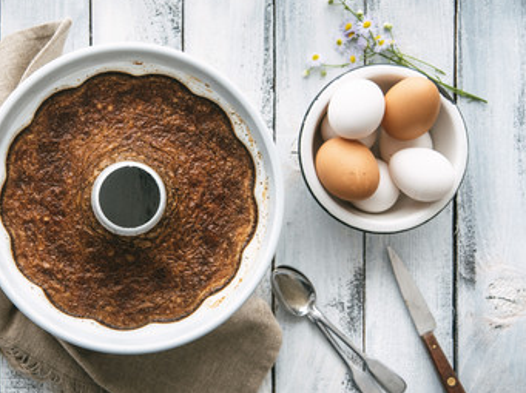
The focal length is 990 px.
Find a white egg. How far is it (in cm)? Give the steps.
Position in the image: (421, 173)
Opposite edges: (391, 161), (452, 185)
Size in pixels = √((452 − 391)² + (185 − 161)²) = 66 px
Actual size ≈ 5.5 cm
Distance from the camera = focal length × actual size / size in pixels = 990 × 5.5 / 66 = 82.5 cm
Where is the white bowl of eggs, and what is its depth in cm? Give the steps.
Position in the image: (383, 148)
Opposite edges: (315, 99), (451, 199)
Size in pixels = √((451 − 315)² + (199 − 99)²) = 169 px
Actual size ≈ 14.1 cm
Distance from the camera = focal length × actual size / size in pixels = 990 × 14.1 / 169 = 82.6 cm
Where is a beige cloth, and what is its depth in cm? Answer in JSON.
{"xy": [73, 372], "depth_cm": 86.9}
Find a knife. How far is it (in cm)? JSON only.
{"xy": [432, 344], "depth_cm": 88.5}
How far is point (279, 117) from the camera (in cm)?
88.9
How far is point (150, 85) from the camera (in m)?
0.81
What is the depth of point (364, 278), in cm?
89.2
